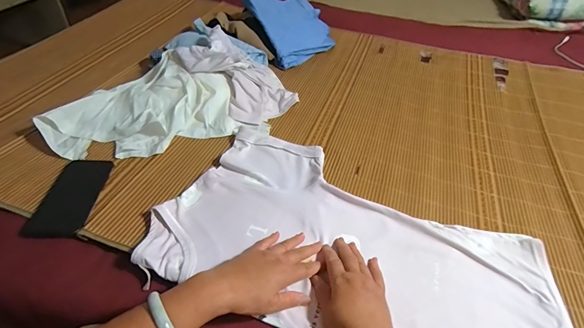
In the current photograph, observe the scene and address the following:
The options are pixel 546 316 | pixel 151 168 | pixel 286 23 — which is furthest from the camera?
pixel 286 23

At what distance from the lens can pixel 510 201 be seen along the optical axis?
24.50 inches

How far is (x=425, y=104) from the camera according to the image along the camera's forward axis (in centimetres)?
84.9

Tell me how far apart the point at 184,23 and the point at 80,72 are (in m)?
0.394

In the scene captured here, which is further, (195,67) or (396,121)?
(396,121)

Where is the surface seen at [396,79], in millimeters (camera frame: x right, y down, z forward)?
(305, -246, 932)

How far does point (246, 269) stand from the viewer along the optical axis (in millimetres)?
408

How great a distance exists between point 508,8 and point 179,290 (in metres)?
1.632

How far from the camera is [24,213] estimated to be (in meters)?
0.508

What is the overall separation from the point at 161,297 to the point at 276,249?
165 mm

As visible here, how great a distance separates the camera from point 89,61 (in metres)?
0.837

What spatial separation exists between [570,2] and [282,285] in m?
1.426

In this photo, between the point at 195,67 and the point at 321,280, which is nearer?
the point at 321,280

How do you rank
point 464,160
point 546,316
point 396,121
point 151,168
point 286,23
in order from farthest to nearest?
point 286,23 > point 396,121 > point 464,160 > point 151,168 > point 546,316

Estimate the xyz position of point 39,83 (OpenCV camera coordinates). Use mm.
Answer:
(-584, -187, 737)

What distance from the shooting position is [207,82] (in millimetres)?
703

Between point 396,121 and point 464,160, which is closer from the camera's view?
point 464,160

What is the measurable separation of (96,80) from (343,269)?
2.553 feet

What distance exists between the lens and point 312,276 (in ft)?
1.523

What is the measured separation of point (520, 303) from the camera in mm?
465

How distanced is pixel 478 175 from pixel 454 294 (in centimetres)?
30.6

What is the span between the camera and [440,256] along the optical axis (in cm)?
51.5

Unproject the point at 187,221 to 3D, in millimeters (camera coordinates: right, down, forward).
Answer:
(-170, 93, 518)
